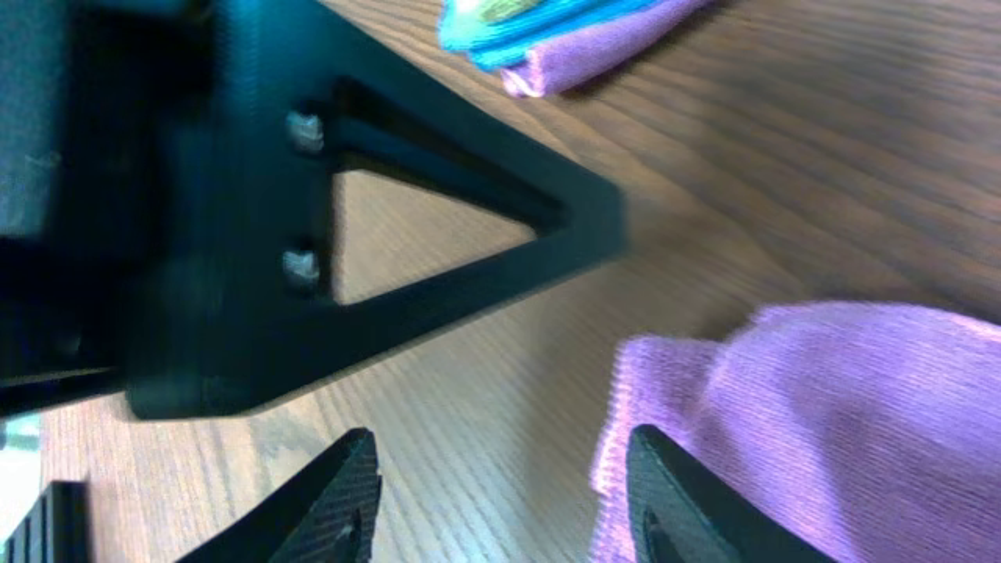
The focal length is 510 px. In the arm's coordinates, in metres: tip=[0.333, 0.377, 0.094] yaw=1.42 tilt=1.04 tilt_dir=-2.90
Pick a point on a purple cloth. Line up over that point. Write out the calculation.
Purple cloth: at (571, 57)
Where the gripper would land: (658, 504)
Offset right in the picture ≈ -0.002 m
Offset up in the picture ≈ 0.189 m
Picture right, in the arm's axes = (cos(yaw), sin(yaw)) = (cos(1.42), sin(1.42)) = (0.150, 0.989)
Picture up, in the arm's axes = (-sin(yaw), cos(yaw)) = (-0.989, 0.150)
Move = offset right × picture right + offset up × picture up = -0.002 × (0.150, 0.989) + 0.189 × (-0.989, 0.150) = (-0.187, 0.026) m
New position = tip + move = (0.333, 0.377) + (-0.187, 0.026) = (0.146, 0.403) m
Length of the move = √((-0.187)² + 0.026²) = 0.189 m
Lined up before moving (within 0.02 m)? 0.189 ≥ 0.02, so no
